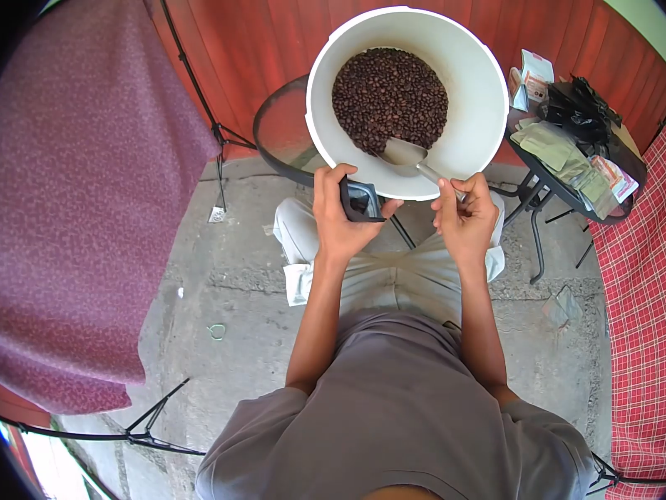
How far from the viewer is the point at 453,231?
0.891 feet

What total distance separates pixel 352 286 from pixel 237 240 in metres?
0.920

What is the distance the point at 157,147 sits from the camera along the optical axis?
2.459ft

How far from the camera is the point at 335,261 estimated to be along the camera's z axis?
13.33 inches

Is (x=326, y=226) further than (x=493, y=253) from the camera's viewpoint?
No

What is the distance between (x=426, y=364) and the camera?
0.311m

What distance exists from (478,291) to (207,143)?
124.2cm

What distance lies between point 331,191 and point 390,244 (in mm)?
887

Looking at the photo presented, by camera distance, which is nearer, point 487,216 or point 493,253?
point 487,216

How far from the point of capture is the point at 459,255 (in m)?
0.276

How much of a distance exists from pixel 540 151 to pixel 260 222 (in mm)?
1200

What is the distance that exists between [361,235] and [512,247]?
107.7 centimetres

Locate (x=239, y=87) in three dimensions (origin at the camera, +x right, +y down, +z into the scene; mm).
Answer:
(-491, -825, 1057)

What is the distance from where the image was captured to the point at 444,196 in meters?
0.277

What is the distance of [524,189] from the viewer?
0.757 m

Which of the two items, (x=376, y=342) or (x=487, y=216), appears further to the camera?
(x=376, y=342)

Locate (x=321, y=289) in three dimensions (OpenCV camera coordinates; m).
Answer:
(-0.016, 0.054, 0.351)

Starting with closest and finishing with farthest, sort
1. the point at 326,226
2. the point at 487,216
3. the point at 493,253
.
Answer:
the point at 487,216
the point at 326,226
the point at 493,253

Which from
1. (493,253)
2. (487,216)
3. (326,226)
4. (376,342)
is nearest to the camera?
(487,216)

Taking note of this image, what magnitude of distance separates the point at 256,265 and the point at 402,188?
975 millimetres

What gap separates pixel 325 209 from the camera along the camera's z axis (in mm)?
301

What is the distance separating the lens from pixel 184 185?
0.958m

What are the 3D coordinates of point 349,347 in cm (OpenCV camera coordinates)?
(2.3, 14.5, 36.1)
